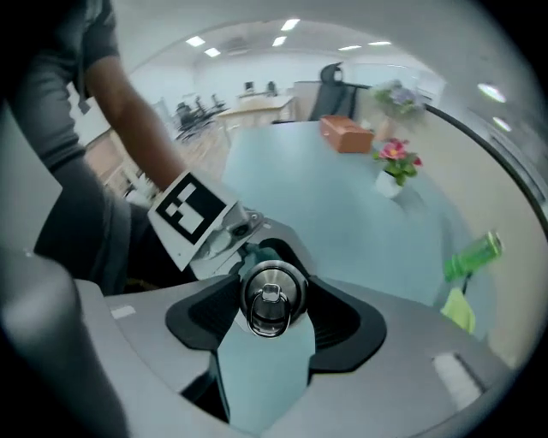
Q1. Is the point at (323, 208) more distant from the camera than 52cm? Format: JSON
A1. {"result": false}

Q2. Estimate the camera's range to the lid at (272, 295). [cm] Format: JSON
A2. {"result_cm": 8.4}

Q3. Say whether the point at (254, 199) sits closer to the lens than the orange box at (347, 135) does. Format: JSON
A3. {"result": true}

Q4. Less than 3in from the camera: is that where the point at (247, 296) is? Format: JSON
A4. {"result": false}

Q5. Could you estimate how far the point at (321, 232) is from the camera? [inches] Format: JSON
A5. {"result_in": 10.1}

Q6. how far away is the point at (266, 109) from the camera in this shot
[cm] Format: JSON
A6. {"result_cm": 118.7}

